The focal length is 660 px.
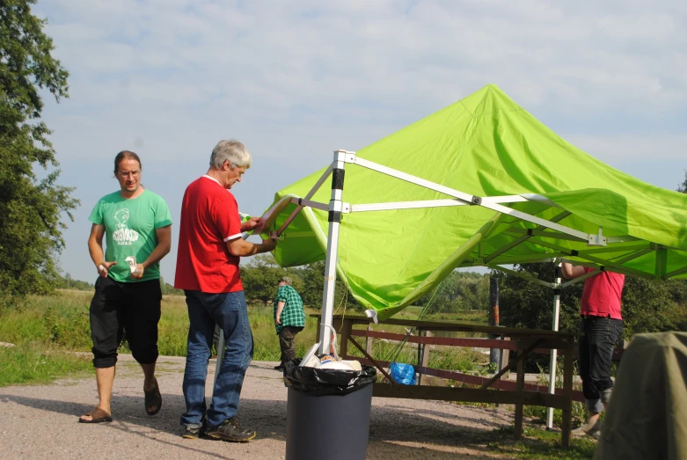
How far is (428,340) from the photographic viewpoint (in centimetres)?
1046

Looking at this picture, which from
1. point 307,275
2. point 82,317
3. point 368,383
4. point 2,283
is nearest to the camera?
point 368,383

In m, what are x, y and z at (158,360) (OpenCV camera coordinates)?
(-3.92, 2.76, 13.95)

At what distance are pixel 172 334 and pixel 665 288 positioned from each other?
906 inches

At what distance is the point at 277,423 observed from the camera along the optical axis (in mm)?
6410

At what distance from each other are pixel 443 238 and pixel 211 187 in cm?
180

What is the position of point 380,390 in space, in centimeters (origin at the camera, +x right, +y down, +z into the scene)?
(31, 135, 554)

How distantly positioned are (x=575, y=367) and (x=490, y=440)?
240 inches

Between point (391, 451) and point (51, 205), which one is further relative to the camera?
point (51, 205)

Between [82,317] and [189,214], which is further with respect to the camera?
[82,317]

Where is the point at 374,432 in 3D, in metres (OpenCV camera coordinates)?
(0.31, 2.03, 6.58)

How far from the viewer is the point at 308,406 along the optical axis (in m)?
3.80

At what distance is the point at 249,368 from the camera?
13328mm

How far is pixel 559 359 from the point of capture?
558 inches

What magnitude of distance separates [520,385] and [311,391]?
357 cm

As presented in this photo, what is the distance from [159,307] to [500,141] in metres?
3.25

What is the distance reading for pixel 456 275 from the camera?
11.7 meters

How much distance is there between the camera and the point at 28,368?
8.88m

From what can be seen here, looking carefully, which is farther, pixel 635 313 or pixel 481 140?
pixel 635 313

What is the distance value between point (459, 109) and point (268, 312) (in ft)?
60.0

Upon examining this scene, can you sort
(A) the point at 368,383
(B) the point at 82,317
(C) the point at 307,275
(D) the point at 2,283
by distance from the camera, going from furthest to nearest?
(C) the point at 307,275 → (D) the point at 2,283 → (B) the point at 82,317 → (A) the point at 368,383

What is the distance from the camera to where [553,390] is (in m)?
7.68

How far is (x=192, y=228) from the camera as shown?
16.5 ft
